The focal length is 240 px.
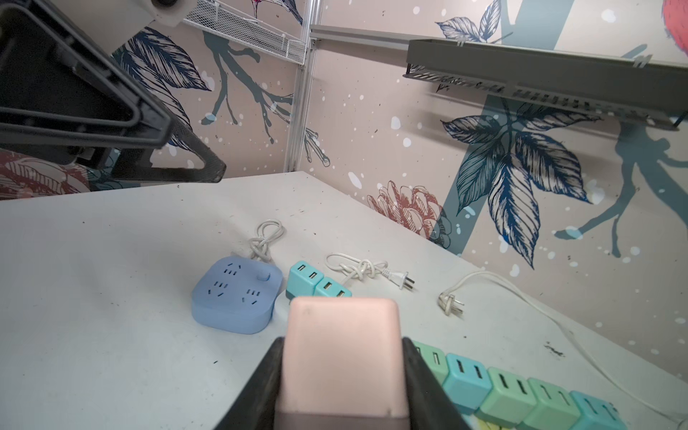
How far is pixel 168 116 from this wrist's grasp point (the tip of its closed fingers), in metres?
0.126

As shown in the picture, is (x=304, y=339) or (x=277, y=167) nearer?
(x=304, y=339)

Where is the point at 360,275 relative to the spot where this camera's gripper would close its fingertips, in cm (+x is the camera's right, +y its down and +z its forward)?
(3.1, 5.2, 31.8)

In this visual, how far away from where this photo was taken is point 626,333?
1.530 ft

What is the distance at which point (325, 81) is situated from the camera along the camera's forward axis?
2.580 feet

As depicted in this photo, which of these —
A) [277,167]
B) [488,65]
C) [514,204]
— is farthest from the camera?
[277,167]

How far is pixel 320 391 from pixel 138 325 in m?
0.305

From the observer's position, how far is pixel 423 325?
0.374 m

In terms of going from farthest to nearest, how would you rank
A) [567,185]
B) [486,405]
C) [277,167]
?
[277,167]
[567,185]
[486,405]

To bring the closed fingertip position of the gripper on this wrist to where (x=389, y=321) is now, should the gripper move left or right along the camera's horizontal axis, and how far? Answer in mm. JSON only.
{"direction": "right", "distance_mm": 17}

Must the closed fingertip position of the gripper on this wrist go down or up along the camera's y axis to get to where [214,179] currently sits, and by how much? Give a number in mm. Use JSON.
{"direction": "up", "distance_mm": 74}

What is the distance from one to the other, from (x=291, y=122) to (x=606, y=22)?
0.773 meters

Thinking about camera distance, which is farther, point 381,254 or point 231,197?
point 231,197

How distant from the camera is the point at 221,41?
59.9cm

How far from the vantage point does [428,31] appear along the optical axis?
0.589 meters

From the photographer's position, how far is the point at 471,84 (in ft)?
1.485

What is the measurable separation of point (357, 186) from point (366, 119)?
0.194 metres

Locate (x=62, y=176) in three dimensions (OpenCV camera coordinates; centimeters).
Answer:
(-55.6, -6.4, 47.7)

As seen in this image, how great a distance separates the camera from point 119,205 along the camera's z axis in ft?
1.477

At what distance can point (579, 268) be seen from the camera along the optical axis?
0.496m

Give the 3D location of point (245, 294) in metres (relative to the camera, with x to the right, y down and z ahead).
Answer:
(-0.124, 0.099, 0.307)

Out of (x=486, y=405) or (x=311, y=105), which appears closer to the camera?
(x=486, y=405)

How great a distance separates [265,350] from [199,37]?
25.52 inches

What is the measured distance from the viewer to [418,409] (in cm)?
6.8

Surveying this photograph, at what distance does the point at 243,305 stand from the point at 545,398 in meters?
0.323

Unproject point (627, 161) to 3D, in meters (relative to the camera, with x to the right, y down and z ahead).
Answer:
(0.514, -0.084, 0.434)

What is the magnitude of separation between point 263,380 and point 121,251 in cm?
41.8
